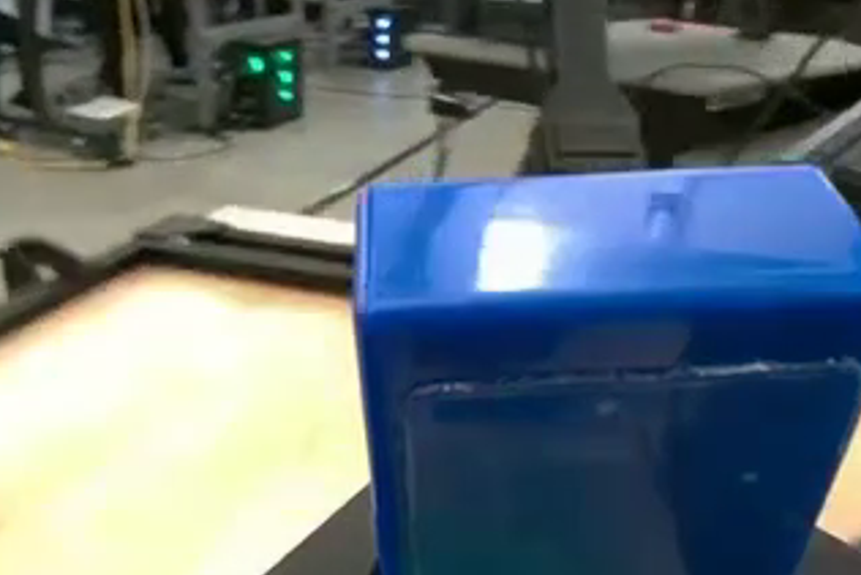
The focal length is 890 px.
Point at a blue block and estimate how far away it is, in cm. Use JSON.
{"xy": [628, 322], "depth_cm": 5.8}
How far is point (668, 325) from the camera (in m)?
0.06
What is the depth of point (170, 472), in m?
0.48
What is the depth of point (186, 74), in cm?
487.8
